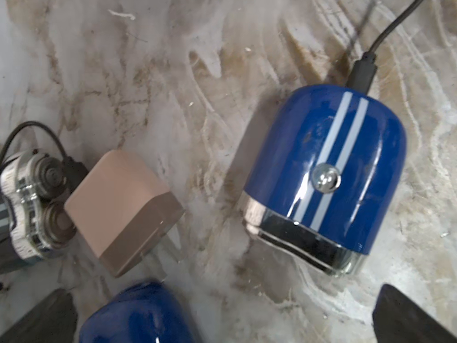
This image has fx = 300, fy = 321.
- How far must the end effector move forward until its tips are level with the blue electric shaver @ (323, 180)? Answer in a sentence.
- To be level with the blue electric shaver @ (323, 180), the gripper must still advance 31 millimetres.
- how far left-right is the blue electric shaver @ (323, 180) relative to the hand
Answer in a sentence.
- Measured sideways from the fingers, the position of the blue electric shaver @ (323, 180) is 38 millimetres to the right.
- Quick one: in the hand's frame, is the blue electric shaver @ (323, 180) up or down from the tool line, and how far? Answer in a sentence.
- In the gripper's own frame, the blue electric shaver @ (323, 180)'s up/down displacement from the approach line is 21 millimetres up.
